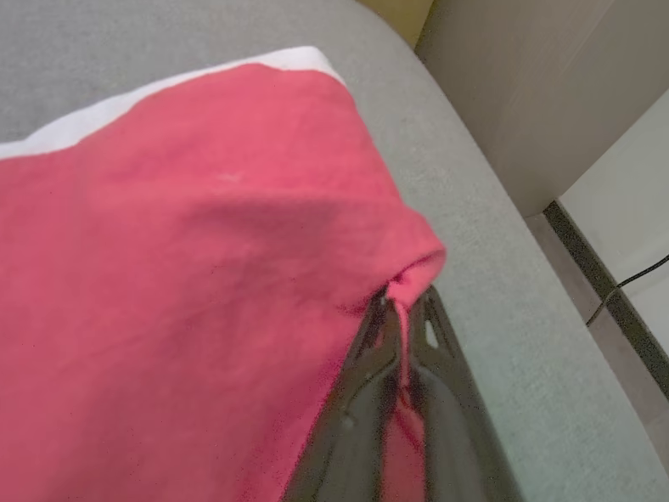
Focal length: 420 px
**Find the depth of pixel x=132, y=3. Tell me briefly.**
The camera sees pixel x=132, y=3 at a depth of 25.9 centimeters.

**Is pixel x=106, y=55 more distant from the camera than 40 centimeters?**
No

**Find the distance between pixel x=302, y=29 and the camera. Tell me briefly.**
Measured from the camera, pixel x=302, y=29 is 28.6 centimeters away.

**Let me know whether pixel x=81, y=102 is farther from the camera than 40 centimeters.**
No

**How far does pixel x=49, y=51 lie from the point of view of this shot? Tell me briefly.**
The range from the camera to pixel x=49, y=51 is 22.2 centimeters.

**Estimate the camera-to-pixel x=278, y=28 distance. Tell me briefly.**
From the viewpoint of this photo, pixel x=278, y=28 is 27.9 centimeters away.

